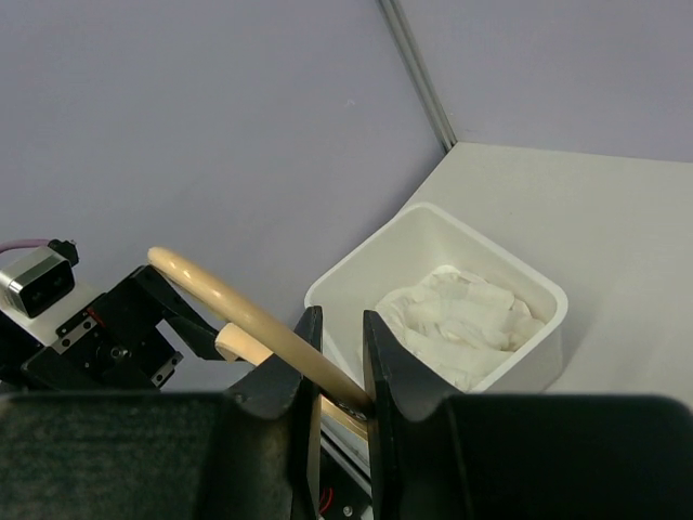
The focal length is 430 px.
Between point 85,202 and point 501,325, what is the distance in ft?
2.088

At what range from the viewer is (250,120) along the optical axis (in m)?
0.766

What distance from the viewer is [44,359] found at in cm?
30.3

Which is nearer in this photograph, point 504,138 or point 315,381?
point 315,381

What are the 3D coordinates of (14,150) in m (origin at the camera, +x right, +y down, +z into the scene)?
(-0.462, -0.157, 0.576)

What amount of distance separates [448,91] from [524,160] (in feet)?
0.765

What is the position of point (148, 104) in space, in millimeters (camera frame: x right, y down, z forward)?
(-316, -251, 658)

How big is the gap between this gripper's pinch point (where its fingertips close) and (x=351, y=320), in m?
0.642

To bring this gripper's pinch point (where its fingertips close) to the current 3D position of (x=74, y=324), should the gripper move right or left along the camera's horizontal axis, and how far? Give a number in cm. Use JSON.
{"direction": "left", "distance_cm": 21.6}

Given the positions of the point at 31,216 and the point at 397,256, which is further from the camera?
the point at 397,256

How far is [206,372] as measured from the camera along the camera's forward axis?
868 millimetres

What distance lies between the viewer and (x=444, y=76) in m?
0.935

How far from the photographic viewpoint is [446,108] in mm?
1017

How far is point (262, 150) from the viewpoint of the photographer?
0.797 m

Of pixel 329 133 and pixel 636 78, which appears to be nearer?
pixel 636 78

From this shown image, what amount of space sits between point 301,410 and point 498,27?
0.867 metres

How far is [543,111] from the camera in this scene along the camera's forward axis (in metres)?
0.835

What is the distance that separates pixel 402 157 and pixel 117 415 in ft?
3.394

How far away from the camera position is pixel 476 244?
63.2 centimetres

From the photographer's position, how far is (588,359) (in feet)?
1.978

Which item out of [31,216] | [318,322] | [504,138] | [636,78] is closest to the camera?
[318,322]

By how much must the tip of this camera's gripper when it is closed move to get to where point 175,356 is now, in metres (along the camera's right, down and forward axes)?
(-0.164, 0.068, 0.252)

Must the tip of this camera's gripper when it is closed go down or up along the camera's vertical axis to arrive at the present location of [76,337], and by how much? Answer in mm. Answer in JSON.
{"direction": "down", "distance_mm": 38}

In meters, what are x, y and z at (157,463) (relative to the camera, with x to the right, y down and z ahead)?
(-0.014, 0.015, 0.031)

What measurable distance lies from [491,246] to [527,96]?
411 mm

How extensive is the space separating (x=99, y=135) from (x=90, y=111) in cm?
3.6

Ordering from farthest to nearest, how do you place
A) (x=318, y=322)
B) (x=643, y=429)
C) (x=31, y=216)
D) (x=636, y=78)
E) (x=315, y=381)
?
1. (x=636, y=78)
2. (x=31, y=216)
3. (x=318, y=322)
4. (x=315, y=381)
5. (x=643, y=429)
